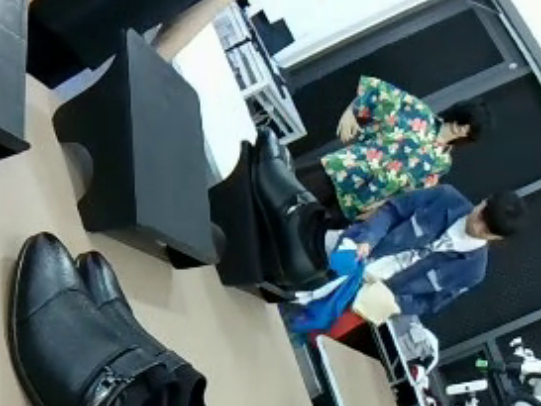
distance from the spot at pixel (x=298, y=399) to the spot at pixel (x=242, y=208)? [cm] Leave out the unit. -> 35.3
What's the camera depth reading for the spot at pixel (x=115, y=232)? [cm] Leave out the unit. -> 75.5
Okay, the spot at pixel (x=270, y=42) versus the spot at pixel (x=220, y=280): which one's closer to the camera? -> spot at pixel (x=220, y=280)
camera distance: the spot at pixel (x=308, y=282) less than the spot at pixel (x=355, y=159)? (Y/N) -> Y
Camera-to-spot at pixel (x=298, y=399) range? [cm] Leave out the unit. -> 122.7
